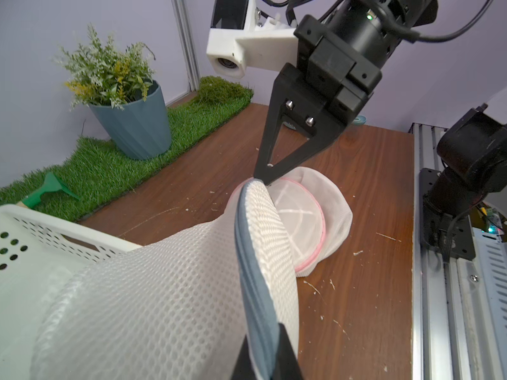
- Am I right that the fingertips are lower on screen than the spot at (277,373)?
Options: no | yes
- no
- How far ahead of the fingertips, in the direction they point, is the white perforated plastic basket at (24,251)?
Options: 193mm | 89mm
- 193mm
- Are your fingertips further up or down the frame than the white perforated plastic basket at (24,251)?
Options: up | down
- down
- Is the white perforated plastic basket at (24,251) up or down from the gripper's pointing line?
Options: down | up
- down
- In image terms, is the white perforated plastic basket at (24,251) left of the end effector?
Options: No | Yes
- Yes
